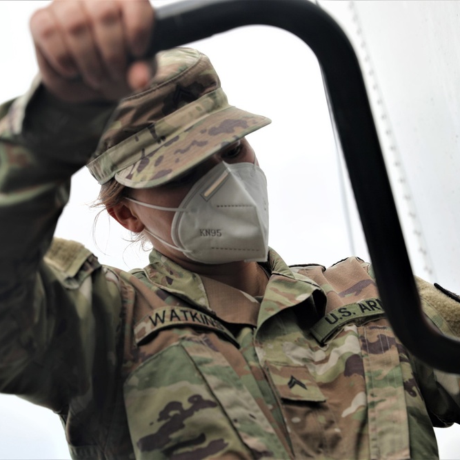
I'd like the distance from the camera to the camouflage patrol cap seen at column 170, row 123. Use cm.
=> 162.1 cm
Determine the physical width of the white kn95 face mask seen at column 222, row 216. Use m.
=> 0.139 m
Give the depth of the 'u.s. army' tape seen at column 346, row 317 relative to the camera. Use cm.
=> 159.4 cm
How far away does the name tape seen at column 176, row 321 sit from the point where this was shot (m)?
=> 1.521 m
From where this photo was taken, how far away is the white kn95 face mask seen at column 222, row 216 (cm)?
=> 159.7 cm
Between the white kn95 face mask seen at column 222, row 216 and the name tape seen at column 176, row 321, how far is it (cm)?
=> 15.6 cm
